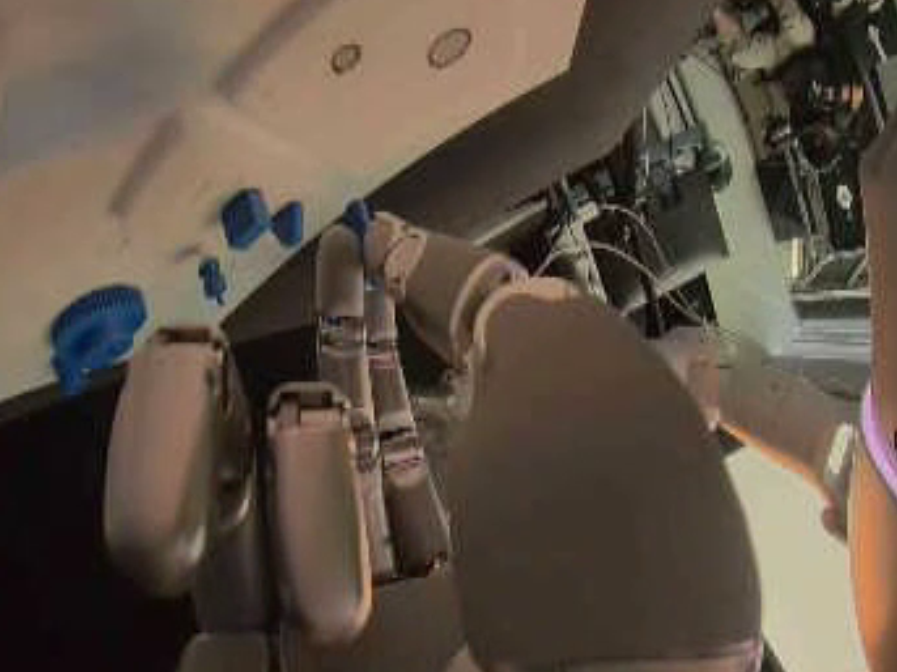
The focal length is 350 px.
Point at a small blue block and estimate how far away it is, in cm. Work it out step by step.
Pixel: (244, 218)
Edges: (237, 194), (253, 244)
Size in the image = √((253 - 237)² + (244 - 194)²) = 52 px
True size ≈ 2.3 cm
Depth = focal length · true size / size in the image = 350 · 2.3 / 52 = 15.5 cm
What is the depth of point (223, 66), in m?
0.085
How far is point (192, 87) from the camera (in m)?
0.083
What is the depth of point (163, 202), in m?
0.116
